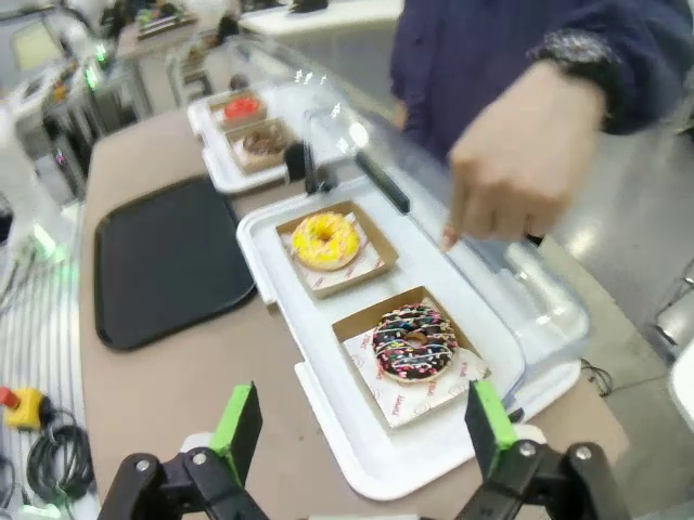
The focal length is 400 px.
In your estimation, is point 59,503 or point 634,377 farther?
point 634,377

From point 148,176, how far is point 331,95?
455 mm

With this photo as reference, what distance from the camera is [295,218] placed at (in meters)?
0.59

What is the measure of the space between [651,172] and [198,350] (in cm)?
247.9

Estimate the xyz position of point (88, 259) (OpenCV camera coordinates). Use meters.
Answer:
(-0.447, -0.023, 0.604)

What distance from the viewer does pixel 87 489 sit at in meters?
0.48

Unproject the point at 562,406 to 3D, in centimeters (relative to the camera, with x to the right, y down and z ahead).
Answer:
(23.7, 14.4, 36.0)

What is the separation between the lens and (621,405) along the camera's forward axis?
1.02m

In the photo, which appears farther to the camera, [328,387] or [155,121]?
[155,121]

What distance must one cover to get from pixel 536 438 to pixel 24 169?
3.588 feet

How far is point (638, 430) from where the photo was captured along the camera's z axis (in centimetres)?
94.9

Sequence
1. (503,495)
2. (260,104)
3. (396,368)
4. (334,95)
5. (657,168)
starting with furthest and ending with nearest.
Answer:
1. (657,168)
2. (260,104)
3. (334,95)
4. (396,368)
5. (503,495)

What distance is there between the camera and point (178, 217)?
65.1 centimetres

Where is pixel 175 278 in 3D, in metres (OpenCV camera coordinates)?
(-0.246, 0.010, 0.554)

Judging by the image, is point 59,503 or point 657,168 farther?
point 657,168

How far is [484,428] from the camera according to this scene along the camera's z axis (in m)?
0.11

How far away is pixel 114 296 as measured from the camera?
1.791 ft

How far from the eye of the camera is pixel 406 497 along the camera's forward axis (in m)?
0.33

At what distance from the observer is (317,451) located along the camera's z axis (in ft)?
1.26

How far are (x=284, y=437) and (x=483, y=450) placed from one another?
1.102 ft

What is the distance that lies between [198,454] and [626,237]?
1.96 meters

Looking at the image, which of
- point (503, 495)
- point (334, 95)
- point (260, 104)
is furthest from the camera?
point (260, 104)

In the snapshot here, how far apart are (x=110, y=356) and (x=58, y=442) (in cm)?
24.2
